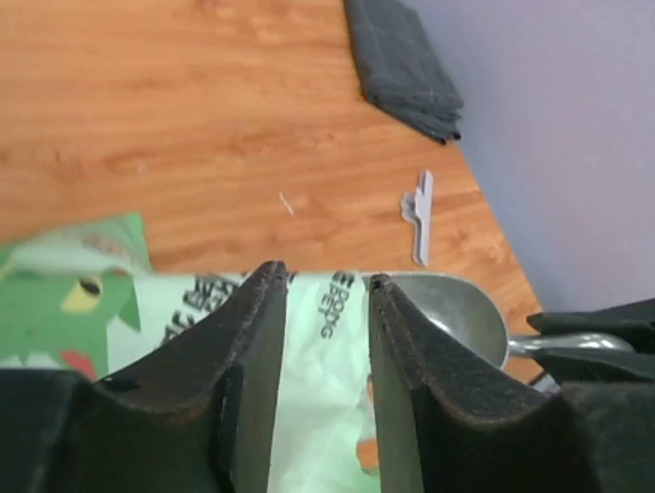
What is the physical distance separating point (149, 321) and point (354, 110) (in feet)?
1.63

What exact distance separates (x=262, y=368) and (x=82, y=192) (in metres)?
0.43

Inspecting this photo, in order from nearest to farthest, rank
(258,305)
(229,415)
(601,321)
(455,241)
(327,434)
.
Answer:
(229,415)
(258,305)
(327,434)
(601,321)
(455,241)

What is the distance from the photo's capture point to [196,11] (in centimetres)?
64.4

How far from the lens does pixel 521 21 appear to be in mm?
837

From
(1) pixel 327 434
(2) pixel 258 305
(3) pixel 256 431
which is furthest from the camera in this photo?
(1) pixel 327 434

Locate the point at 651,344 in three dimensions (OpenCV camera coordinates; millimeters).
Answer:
(217, 65, 395)

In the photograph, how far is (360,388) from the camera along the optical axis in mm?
369

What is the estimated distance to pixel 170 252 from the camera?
50.5 cm

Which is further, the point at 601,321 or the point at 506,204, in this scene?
the point at 506,204

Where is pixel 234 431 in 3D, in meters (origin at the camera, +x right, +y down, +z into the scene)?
(-0.010, 0.020, 0.066)

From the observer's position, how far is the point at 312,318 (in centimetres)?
36.7

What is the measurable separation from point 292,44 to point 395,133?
181 mm

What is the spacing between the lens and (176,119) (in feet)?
1.86

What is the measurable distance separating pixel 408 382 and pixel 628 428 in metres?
0.05

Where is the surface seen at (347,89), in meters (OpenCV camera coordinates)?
(0.026, -0.206, 0.764)

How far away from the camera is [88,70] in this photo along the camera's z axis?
0.52 metres

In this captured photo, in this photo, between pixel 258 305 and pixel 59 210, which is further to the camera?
pixel 59 210

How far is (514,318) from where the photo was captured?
2.594ft

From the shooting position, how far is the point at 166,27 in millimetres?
606

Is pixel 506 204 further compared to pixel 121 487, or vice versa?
pixel 506 204

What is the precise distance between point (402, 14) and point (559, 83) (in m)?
0.26

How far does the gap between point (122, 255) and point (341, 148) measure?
15.24 inches
